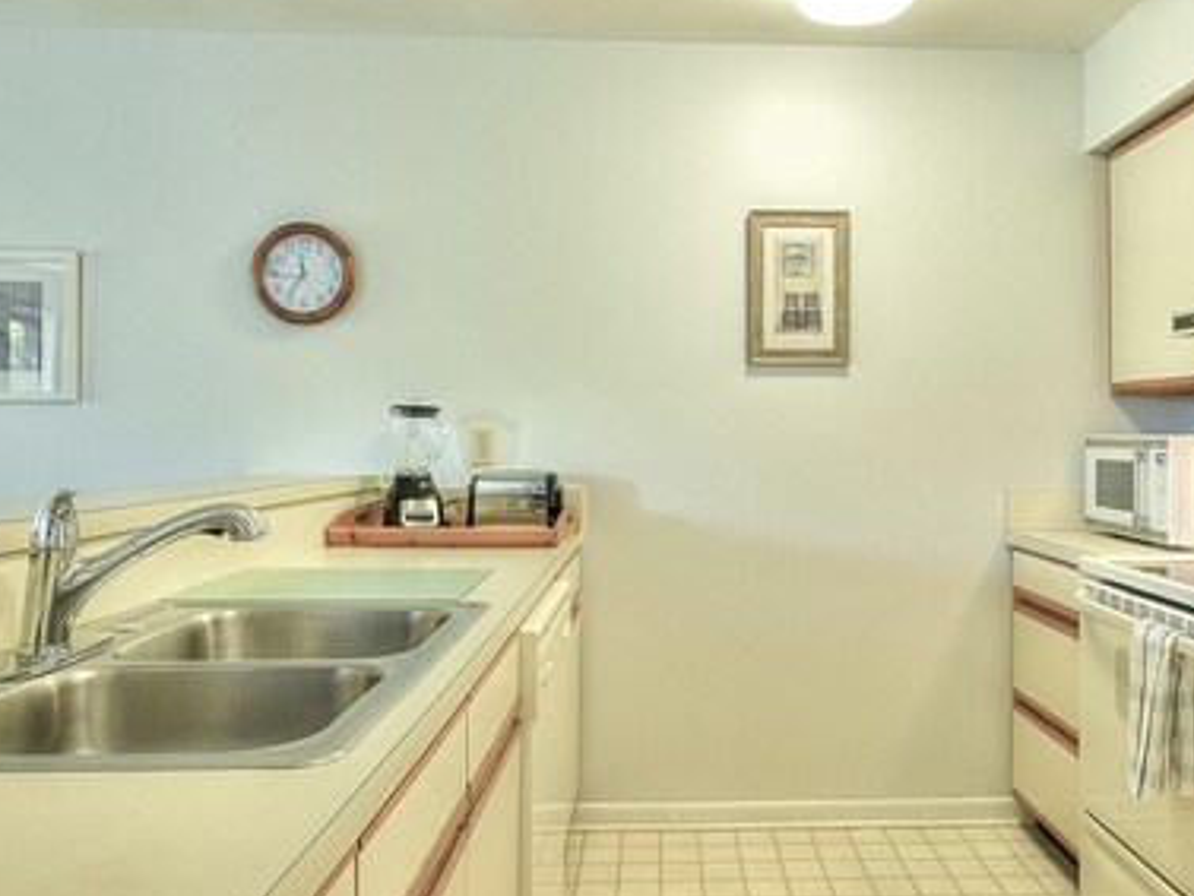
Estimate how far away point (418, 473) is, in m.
2.61
